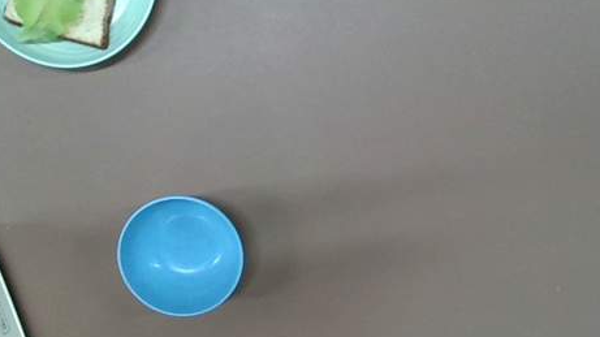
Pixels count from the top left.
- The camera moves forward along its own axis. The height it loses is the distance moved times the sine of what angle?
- 81°
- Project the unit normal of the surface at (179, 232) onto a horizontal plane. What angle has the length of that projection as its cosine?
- 81°
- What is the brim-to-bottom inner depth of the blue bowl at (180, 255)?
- 4 cm
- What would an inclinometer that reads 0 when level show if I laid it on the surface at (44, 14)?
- 21°
